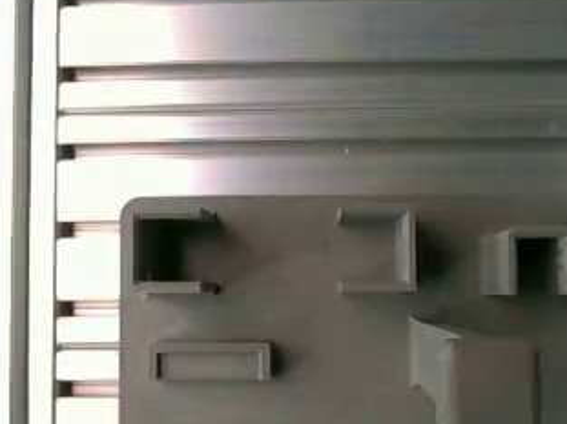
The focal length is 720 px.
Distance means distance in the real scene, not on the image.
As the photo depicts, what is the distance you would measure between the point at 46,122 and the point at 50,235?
0.06m

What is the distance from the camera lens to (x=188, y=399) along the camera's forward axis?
0.35 meters

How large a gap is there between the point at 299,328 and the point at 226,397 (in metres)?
0.05

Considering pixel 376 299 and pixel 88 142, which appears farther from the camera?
pixel 88 142

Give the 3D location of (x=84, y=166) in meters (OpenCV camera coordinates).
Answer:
(-0.101, -0.023, 0.370)

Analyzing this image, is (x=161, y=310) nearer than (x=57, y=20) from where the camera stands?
Yes

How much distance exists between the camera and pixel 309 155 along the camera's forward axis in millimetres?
364

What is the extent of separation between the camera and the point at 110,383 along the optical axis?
0.36 meters

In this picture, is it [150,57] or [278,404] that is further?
[150,57]

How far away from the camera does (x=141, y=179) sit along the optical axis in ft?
1.21

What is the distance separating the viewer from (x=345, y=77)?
367 mm

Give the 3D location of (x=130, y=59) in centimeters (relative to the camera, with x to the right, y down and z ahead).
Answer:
(-7.8, -7.8, 37.5)

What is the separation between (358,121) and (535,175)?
0.302 feet

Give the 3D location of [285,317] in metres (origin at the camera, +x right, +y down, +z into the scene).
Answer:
(0.001, 0.052, 0.349)

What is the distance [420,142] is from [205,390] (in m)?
0.16

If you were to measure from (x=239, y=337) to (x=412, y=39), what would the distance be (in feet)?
0.57

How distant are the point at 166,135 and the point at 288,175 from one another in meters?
0.07

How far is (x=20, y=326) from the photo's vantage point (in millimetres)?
366

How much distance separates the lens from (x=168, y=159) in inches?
14.49

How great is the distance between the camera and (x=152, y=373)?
1.108 ft

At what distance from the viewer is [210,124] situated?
36.9 cm
